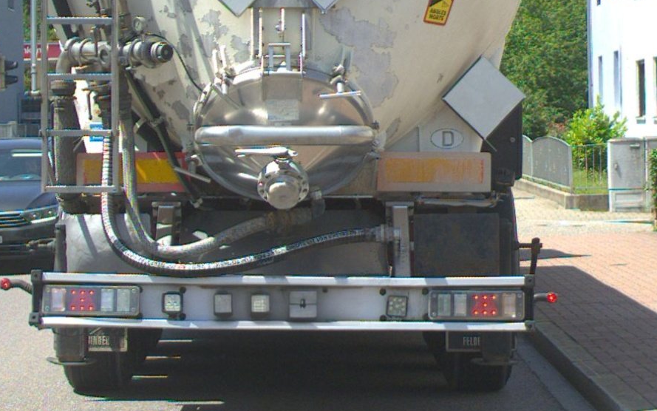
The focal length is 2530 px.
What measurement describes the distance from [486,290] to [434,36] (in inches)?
48.3

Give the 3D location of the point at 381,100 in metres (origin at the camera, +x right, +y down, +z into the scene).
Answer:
(0.24, -0.47, 11.48)

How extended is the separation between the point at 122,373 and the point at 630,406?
2.85 m

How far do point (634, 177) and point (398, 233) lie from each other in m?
30.2

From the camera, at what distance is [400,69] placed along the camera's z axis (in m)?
11.7

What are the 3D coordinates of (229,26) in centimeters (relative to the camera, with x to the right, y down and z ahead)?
(-45, -81, 1156)

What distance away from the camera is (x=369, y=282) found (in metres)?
12.0

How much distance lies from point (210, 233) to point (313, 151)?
1.05 m

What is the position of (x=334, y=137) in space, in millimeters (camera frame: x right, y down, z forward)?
(26, -300, 11270)

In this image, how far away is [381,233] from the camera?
12.2 metres

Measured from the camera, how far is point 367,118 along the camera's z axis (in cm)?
1155

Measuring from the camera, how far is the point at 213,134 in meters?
11.8

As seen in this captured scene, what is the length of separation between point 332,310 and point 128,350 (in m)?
2.39

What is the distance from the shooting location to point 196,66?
11732mm

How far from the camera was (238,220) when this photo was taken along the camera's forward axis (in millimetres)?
14404

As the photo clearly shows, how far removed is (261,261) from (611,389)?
2.65 meters

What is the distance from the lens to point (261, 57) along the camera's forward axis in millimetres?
11545

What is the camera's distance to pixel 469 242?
1180 cm
